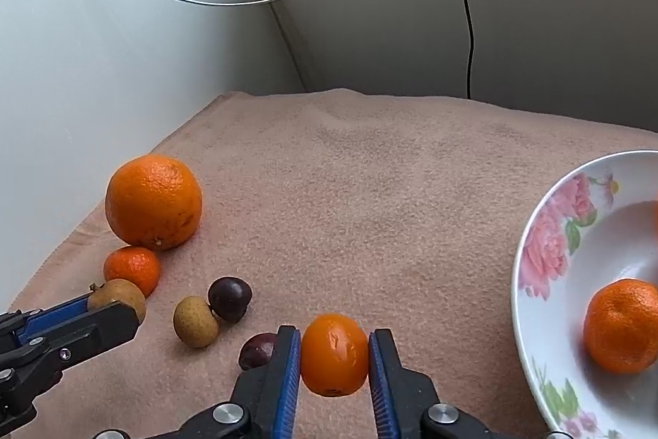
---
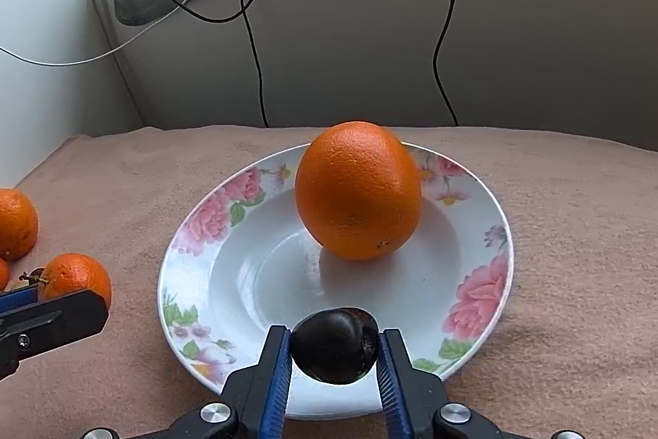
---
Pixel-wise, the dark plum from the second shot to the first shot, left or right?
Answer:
left
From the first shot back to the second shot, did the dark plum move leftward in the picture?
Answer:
no
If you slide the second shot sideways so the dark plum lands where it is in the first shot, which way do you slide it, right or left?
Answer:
left
